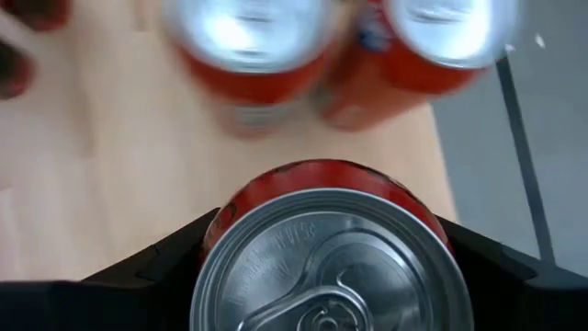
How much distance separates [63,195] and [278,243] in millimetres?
369

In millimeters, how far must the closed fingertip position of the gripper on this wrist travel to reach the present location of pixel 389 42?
75

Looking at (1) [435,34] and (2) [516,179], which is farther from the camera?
(2) [516,179]

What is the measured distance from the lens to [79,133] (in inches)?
13.40

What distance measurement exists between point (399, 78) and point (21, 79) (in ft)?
1.29

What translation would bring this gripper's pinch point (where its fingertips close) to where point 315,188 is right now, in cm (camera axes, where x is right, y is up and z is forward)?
(-0.5, 1.4, -4.1)

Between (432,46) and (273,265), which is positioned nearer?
(273,265)

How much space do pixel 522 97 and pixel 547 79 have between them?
16.7 centimetres

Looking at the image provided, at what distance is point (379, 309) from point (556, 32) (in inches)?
78.04

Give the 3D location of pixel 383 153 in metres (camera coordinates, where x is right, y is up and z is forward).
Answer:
(0.109, 0.017, 0.361)

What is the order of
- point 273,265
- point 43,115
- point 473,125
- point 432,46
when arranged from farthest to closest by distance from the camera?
1. point 473,125
2. point 43,115
3. point 432,46
4. point 273,265

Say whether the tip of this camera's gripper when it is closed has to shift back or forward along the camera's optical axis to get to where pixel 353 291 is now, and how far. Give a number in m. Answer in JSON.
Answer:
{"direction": "back", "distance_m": 0.041}

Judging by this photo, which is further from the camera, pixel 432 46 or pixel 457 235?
pixel 432 46

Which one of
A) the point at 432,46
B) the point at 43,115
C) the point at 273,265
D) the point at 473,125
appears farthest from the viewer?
the point at 473,125

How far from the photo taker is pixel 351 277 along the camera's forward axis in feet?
0.22

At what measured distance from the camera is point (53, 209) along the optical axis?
1.087 ft

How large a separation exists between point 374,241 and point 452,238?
28 mm

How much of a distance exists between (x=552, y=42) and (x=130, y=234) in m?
1.93

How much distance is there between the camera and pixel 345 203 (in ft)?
0.22

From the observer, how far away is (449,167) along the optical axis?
4.295ft

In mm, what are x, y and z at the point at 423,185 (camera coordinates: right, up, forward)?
(156, -22, 359)

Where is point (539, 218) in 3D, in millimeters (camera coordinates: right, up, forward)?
(1136, -236, 1364)

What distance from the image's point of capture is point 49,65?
340 millimetres

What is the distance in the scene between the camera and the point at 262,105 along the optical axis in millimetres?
129

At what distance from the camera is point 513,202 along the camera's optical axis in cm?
134.5

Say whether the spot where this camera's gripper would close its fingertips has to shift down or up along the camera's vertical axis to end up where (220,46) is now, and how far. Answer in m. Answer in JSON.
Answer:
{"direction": "up", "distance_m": 0.060}

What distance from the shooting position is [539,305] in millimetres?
56
